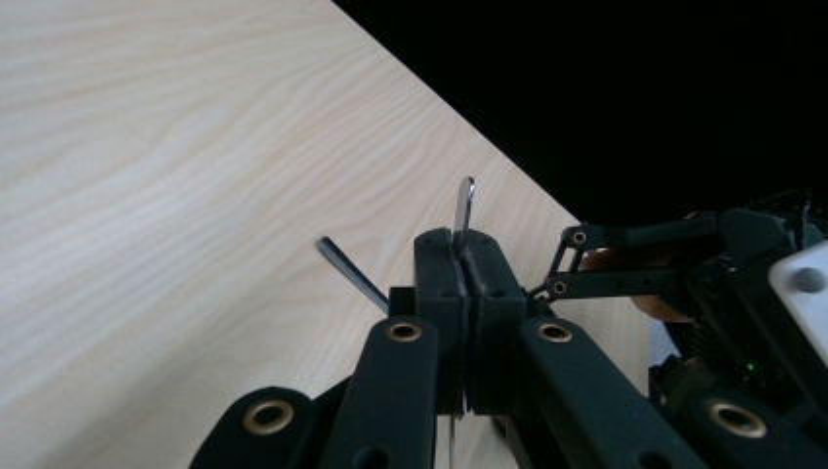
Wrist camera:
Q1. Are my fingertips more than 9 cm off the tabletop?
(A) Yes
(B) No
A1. (A)

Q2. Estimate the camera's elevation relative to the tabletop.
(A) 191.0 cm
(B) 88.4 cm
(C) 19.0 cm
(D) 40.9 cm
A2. (C)

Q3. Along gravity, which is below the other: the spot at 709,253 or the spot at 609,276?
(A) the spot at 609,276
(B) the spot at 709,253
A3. (A)

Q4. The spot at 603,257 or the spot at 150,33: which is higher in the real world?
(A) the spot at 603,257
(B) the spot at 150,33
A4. (A)

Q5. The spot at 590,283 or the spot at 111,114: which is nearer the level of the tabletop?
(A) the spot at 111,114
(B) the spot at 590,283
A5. (A)

